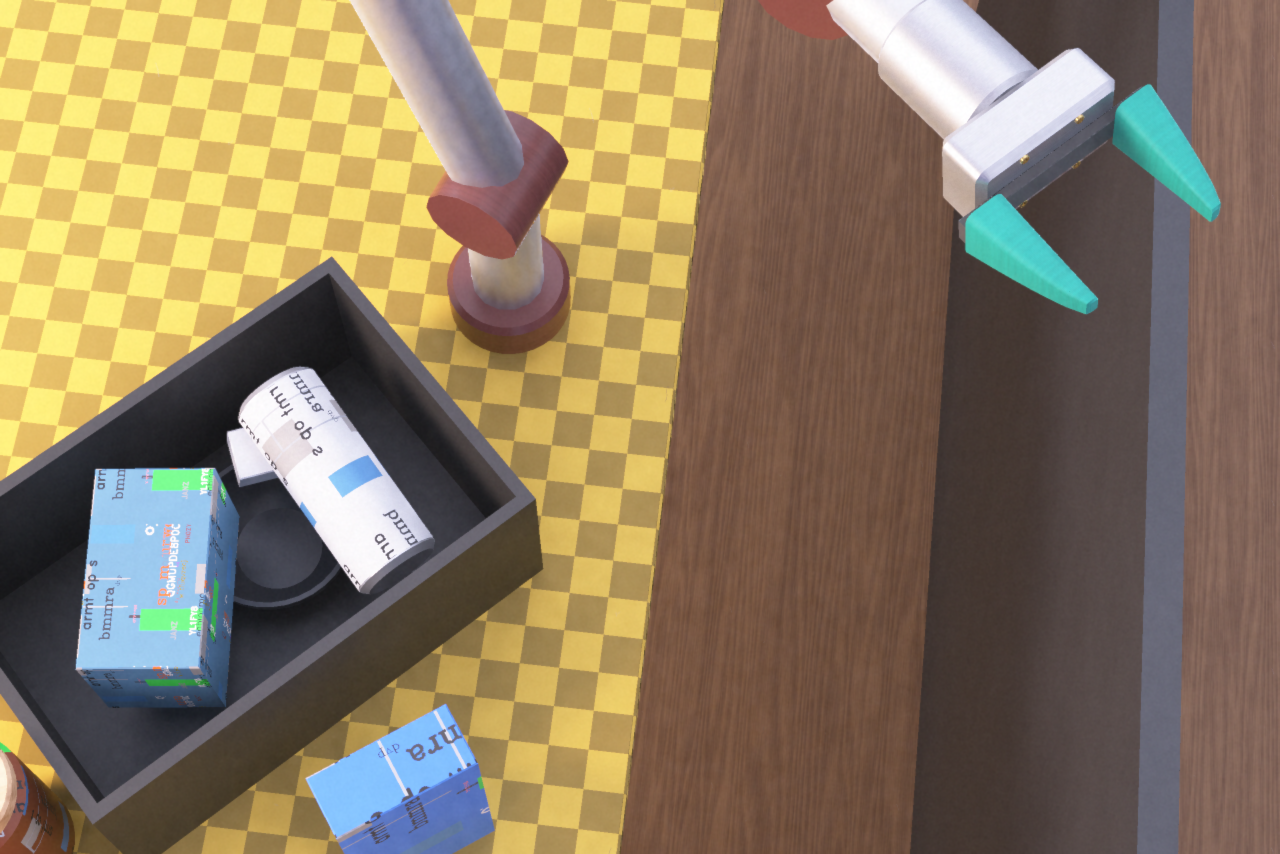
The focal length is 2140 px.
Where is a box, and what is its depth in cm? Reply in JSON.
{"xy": [407, 792], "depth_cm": 111.7}
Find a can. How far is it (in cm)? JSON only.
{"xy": [336, 479], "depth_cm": 123.4}
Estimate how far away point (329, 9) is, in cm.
149.7
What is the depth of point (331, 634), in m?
1.19
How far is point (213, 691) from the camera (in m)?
1.23
